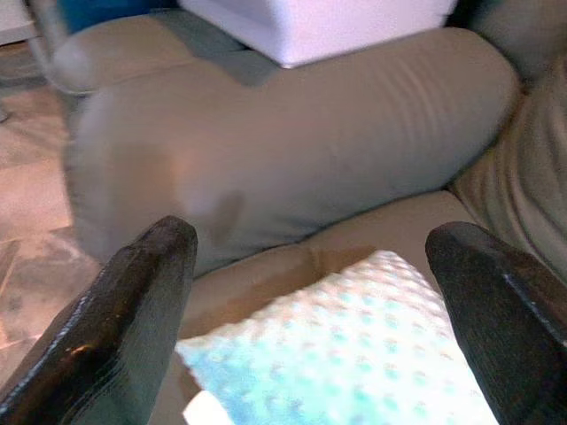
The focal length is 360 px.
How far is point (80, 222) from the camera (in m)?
0.353
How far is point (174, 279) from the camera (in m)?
0.082
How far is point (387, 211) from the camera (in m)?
0.490
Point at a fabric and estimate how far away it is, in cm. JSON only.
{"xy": [268, 163], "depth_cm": 37.6}
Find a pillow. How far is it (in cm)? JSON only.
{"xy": [355, 349], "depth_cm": 27.2}
